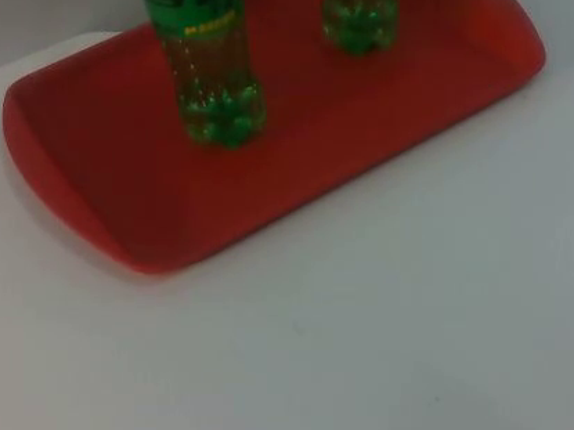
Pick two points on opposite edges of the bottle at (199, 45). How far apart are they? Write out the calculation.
Real size ~ 5.3 cm
Opposite edges: (166, 53), (245, 35)
Size in pixels = sqrt((245 - 166)**2 + (53 - 35)**2) = 81 px
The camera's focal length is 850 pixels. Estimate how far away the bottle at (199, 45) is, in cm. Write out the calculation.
Depth = focal length * real size / size in pixels = 850 * 5.3 / 81 = 55.6 cm
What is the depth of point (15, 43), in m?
0.703
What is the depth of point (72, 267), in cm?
55.4
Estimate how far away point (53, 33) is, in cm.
71.4
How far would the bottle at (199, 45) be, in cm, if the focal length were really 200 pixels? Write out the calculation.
Depth = focal length * real size / size in pixels = 200 * 5.3 / 81 = 13.1 cm
